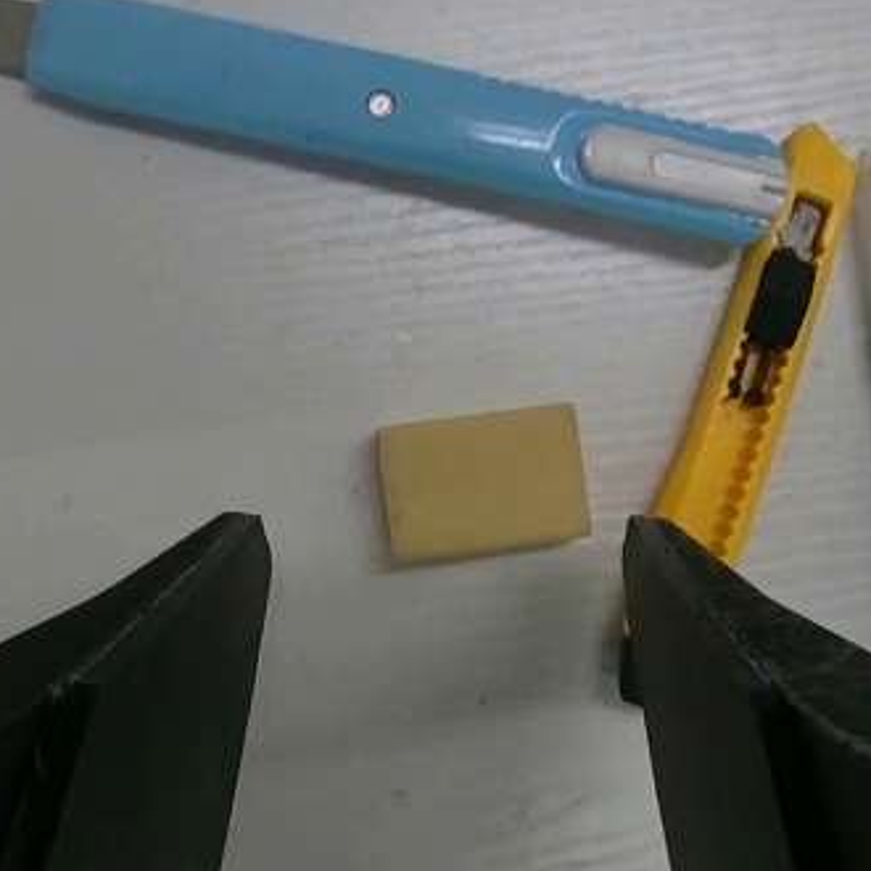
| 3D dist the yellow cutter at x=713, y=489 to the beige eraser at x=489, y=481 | 4 cm |
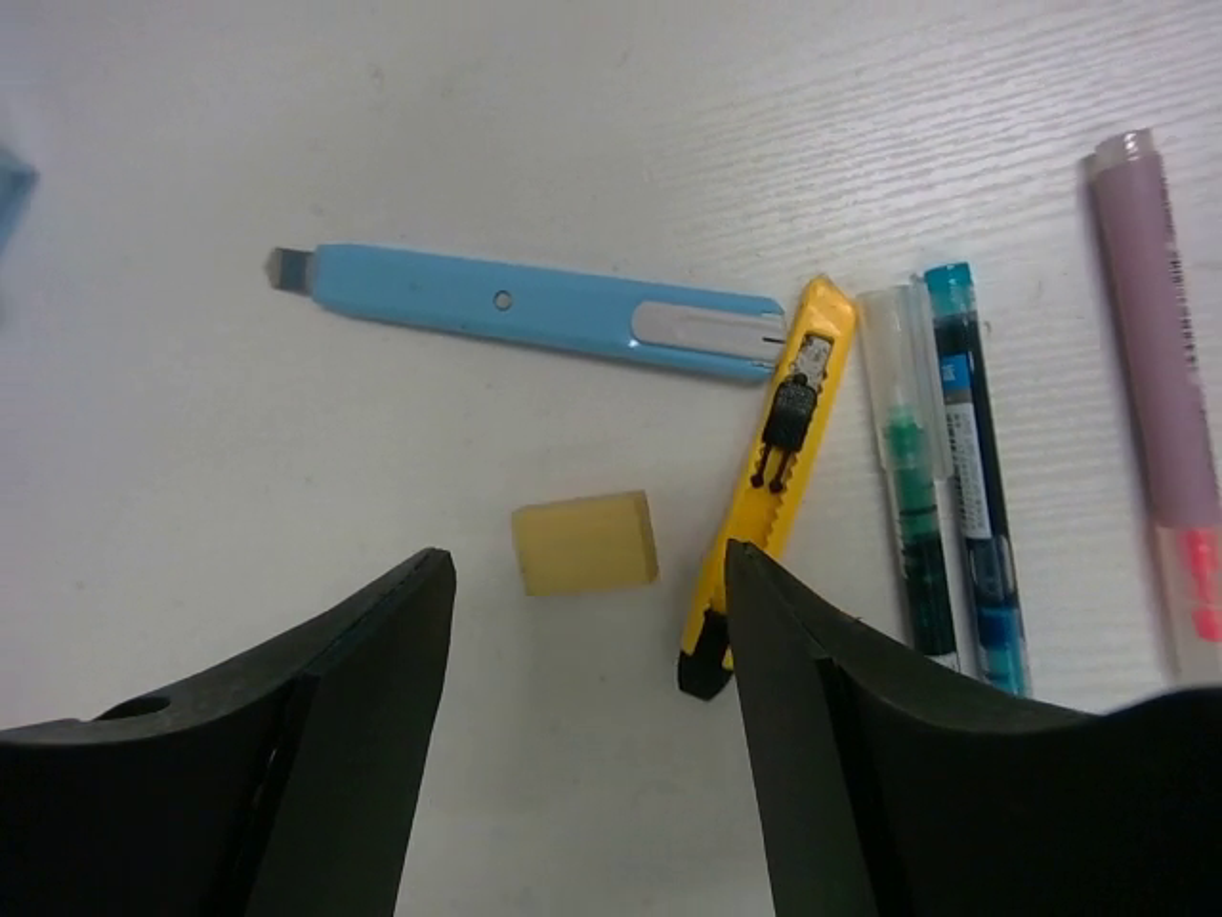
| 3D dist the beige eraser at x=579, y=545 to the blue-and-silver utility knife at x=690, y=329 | 6 cm |
